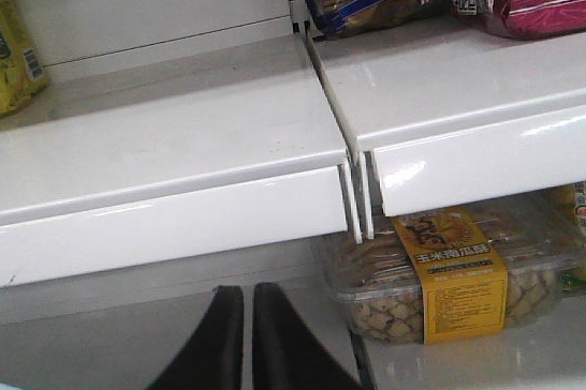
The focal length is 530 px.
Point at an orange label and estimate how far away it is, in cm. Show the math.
Position in the image: (449, 272)
Endpoints: (420, 282), (502, 260)
Span in pixels = √((502 − 420)² + (282 − 260)²) = 85 px
Physical span ≈ 7.4 cm
Distance from the camera = focal length × physical span / span in pixels = 530 × 7.4 / 85 = 46.1 cm
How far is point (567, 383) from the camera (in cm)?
45.2
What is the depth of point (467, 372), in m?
0.483
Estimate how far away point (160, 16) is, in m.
0.541
